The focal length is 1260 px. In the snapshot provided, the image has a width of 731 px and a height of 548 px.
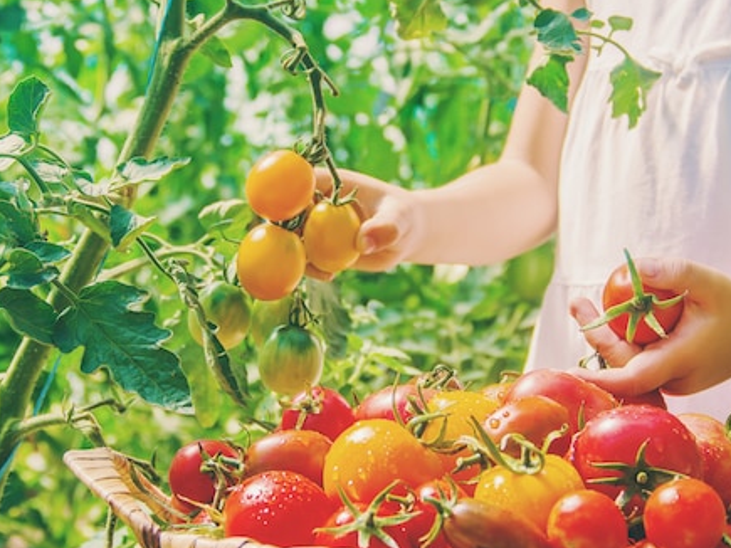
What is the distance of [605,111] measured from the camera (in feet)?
4.78

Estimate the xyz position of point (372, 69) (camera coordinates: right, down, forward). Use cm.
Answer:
(1, -33, 205)

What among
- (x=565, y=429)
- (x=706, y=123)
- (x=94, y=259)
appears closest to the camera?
(x=565, y=429)

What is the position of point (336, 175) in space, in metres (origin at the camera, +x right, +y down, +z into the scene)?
(-0.02, -0.08, 1.06)

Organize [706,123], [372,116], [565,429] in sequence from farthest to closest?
[372,116], [706,123], [565,429]

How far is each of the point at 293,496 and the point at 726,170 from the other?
73cm

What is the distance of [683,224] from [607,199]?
11cm

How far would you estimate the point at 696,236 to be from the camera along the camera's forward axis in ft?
4.38

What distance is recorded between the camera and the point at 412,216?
1.30m

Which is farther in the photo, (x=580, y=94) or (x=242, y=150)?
(x=242, y=150)

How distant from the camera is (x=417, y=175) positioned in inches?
83.7

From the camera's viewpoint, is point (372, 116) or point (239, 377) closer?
point (239, 377)

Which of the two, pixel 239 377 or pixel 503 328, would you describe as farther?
pixel 503 328

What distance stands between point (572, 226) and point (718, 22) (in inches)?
11.1

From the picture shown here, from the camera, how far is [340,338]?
1.19m

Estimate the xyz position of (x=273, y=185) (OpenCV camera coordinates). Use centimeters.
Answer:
(-7, -7, 102)

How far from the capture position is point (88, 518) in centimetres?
206

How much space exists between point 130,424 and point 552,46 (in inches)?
43.9

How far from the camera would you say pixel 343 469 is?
0.83m

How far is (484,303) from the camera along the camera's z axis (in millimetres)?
2028

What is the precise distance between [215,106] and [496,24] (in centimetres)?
47

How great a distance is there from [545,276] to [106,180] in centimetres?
118

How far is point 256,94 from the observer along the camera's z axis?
6.68 ft
